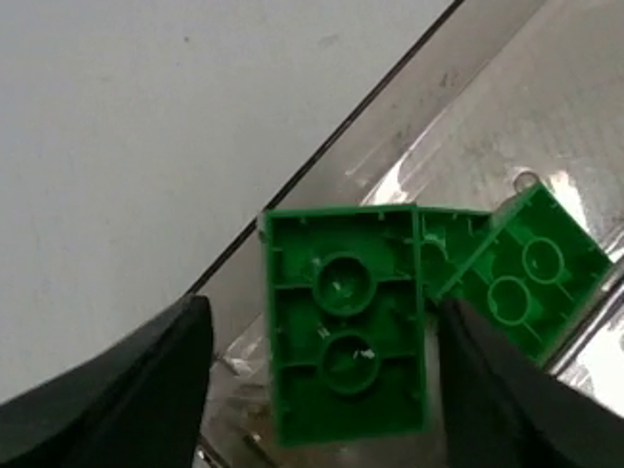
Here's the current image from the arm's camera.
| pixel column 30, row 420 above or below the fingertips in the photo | below |
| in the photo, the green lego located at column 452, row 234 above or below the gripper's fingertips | above |
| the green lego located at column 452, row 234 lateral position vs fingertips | right: 0.03 m |
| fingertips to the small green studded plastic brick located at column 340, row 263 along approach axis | 0.02 m |
